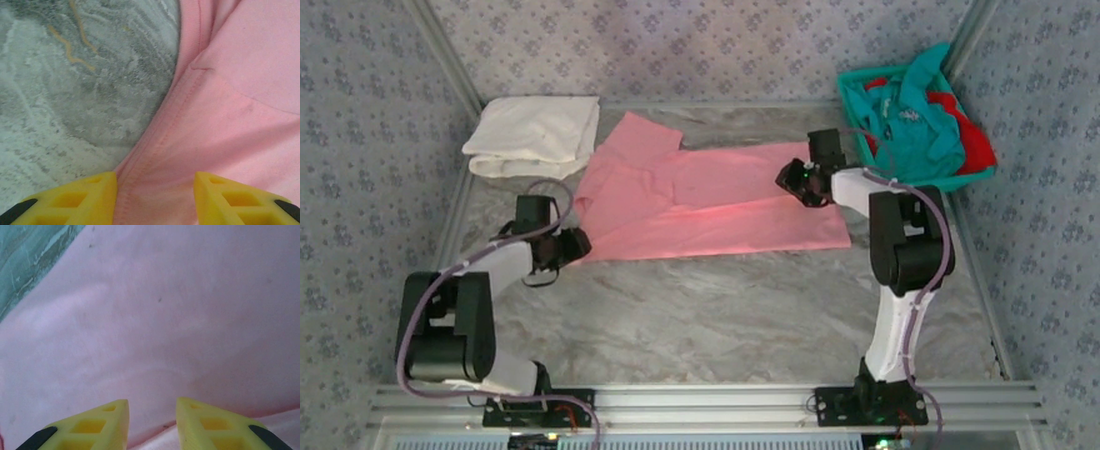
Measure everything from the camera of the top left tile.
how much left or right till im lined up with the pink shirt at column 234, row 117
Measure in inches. 2.0 inches right
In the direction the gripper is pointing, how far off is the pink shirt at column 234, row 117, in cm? 3.6 centimetres
